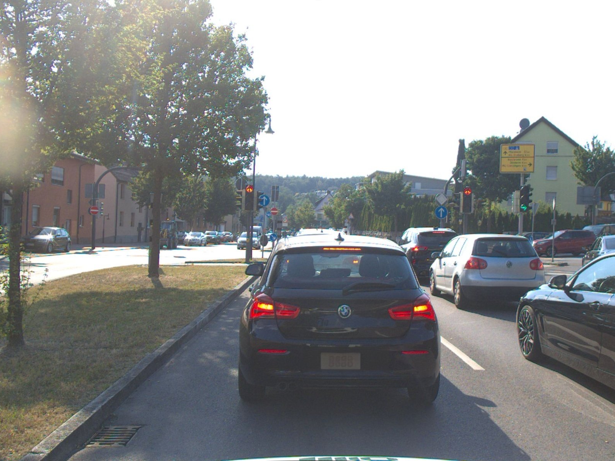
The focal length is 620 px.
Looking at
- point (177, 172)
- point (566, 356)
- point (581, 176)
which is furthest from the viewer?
point (581, 176)

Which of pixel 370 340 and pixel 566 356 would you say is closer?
pixel 370 340

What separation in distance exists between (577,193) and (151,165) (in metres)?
47.9

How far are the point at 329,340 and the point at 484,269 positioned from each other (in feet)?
26.0

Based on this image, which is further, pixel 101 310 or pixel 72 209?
pixel 72 209

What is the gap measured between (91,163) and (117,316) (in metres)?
9.74

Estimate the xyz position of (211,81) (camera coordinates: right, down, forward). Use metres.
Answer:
(-2.30, -3.41, 14.94)

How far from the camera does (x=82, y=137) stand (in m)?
7.55

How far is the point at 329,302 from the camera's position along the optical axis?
4.85 meters

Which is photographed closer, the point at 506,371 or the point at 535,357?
the point at 506,371

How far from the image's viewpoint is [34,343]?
7.28 meters

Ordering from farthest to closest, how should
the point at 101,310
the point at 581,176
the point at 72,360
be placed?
the point at 581,176 > the point at 101,310 > the point at 72,360

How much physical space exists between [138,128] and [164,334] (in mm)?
8772

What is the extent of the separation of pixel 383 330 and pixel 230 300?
834 centimetres

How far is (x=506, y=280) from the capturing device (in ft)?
38.9

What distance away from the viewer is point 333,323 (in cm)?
485

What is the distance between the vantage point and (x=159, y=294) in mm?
13222

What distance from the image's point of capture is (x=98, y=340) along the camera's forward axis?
7552 mm

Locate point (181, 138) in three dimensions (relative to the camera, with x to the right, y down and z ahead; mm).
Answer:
(-3262, -2259, 16070)

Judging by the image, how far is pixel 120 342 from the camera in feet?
24.8

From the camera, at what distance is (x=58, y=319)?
9.40 meters

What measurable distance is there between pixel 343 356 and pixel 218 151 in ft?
39.3

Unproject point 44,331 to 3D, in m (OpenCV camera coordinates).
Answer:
(-3.46, 1.26, 8.20)
